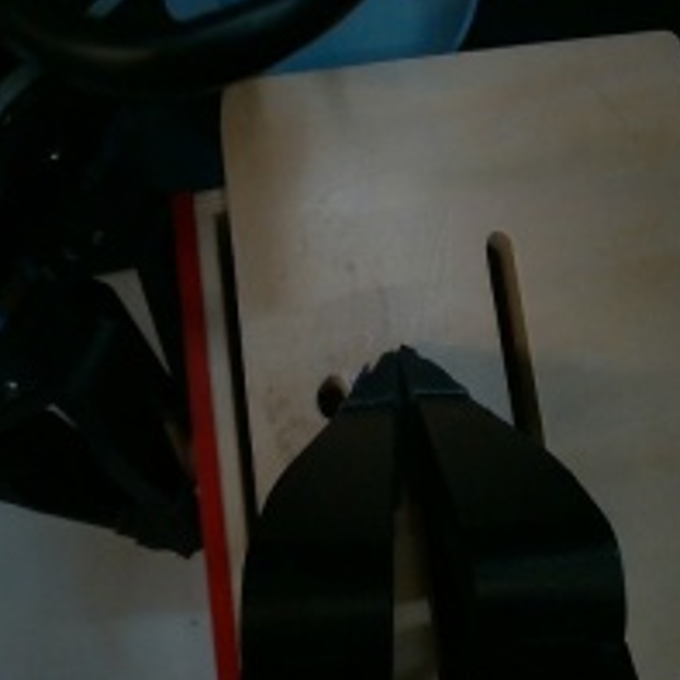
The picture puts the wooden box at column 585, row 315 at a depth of 15.1cm.
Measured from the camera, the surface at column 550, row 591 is 7.0cm away.
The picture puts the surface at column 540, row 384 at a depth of 14.8cm.
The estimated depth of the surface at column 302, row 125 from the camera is 15.0cm.
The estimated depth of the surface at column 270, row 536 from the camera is 7.6cm.
